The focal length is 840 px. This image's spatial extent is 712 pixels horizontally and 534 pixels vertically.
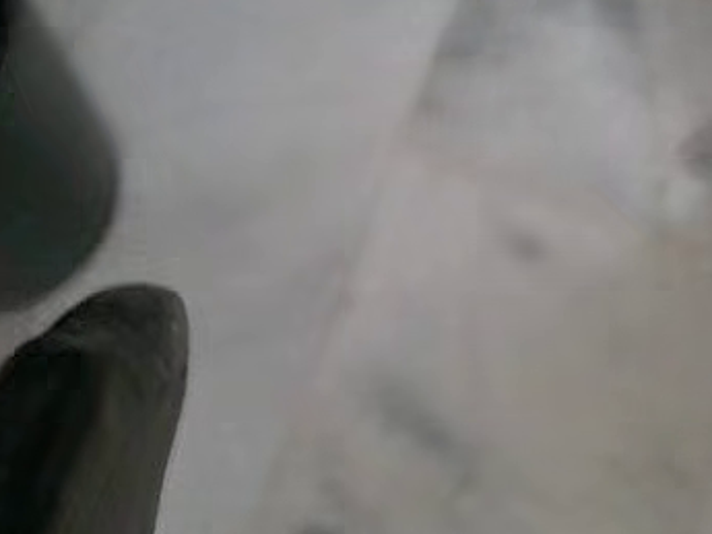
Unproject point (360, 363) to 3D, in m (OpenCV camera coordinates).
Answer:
(0.002, 0.077, 0.665)

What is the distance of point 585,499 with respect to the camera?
64.0cm

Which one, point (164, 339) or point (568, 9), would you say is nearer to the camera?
point (164, 339)

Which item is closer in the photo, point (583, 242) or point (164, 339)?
point (164, 339)

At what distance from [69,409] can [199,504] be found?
0.614m

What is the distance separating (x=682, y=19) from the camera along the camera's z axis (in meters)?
0.737

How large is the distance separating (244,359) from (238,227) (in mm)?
109

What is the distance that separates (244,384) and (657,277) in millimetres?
343

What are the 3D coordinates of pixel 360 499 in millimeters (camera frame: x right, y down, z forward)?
(2, 179, 644)

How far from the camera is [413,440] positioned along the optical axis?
2.139ft

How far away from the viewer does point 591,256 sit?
0.678 metres

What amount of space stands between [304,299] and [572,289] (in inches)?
8.50

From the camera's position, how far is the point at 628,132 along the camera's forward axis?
0.702 metres

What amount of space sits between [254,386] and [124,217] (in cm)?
18.0

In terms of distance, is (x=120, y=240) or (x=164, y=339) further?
(x=120, y=240)

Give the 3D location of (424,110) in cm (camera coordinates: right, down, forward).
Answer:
(5.7, -13.3, 70.5)

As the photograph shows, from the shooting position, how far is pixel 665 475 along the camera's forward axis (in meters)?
0.643

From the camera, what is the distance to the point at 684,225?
68.6 cm

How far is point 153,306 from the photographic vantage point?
0.091 metres

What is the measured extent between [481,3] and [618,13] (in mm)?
121

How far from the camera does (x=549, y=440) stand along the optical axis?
0.649 m
